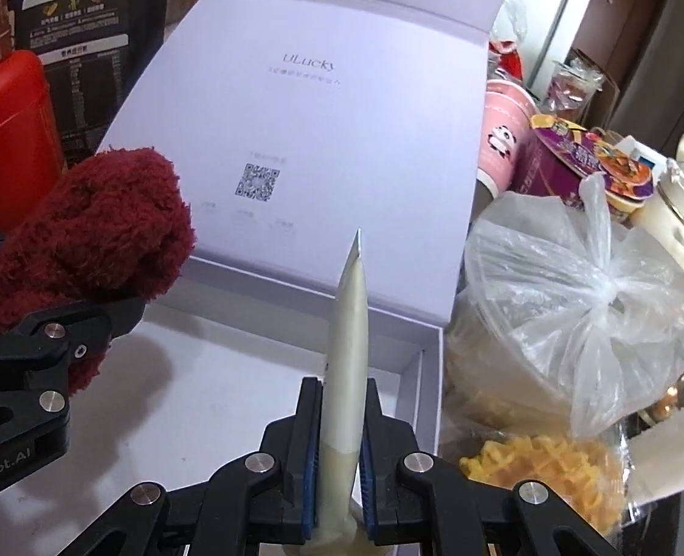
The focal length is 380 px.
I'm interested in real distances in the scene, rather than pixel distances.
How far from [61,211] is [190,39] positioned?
177 millimetres

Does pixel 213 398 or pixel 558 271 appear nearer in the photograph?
pixel 558 271

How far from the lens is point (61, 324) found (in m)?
0.093

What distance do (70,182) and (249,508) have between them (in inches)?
4.68

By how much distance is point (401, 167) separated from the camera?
19.0cm

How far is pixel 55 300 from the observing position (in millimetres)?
95

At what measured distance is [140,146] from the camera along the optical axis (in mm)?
186

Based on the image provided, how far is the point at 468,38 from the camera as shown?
21.8 cm

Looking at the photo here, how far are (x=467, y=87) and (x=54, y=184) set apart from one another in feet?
0.881

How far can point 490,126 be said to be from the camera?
0.307 metres

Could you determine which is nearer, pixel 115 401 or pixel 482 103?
pixel 115 401

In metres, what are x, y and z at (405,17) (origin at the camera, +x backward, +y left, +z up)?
(-0.218, -0.045, 0.185)

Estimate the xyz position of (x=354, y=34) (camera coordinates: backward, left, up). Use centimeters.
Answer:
(-21.1, -0.9, 16.1)

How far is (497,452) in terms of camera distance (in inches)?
6.06

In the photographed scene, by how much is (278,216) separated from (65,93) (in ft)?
0.643

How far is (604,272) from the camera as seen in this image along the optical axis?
161mm
